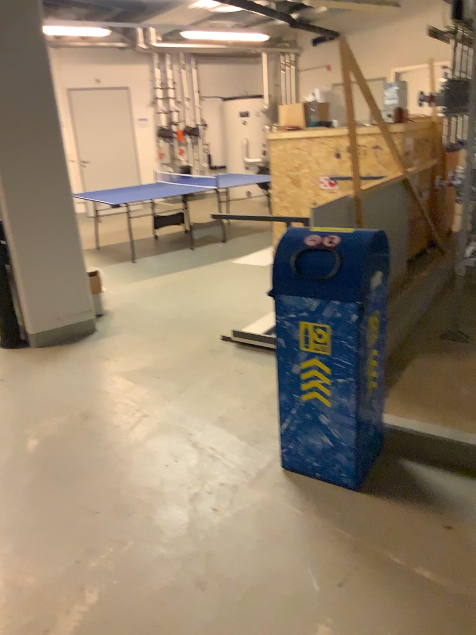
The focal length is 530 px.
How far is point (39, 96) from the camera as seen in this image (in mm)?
3580

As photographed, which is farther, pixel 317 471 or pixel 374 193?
pixel 374 193

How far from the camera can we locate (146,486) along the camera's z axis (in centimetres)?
238

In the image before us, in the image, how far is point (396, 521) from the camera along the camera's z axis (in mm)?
2074

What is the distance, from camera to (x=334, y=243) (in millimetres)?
2000

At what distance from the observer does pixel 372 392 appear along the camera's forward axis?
2.16 meters

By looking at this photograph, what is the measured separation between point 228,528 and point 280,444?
0.47 meters

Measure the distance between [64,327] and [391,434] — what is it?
2681 millimetres

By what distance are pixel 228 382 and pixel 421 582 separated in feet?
5.63

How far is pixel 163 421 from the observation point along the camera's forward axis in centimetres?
289

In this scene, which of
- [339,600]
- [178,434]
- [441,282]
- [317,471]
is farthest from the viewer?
[441,282]

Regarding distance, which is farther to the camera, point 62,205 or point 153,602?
point 62,205

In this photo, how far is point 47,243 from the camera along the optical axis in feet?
12.7

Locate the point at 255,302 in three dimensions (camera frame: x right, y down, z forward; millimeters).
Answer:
(158, -68, 4539)

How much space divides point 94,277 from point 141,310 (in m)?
0.60

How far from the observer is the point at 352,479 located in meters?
2.26

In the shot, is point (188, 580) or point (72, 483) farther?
point (72, 483)

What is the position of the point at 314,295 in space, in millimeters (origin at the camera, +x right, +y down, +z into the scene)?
(300, -59, 2035)

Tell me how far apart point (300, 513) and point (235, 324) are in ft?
7.11

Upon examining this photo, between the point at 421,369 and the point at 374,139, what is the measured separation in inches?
102

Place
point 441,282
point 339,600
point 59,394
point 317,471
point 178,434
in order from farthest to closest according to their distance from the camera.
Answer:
point 441,282
point 59,394
point 178,434
point 317,471
point 339,600

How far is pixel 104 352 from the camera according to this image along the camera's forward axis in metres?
3.88

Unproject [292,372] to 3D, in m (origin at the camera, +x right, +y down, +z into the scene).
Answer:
(0.23, 0.26, 2.22)
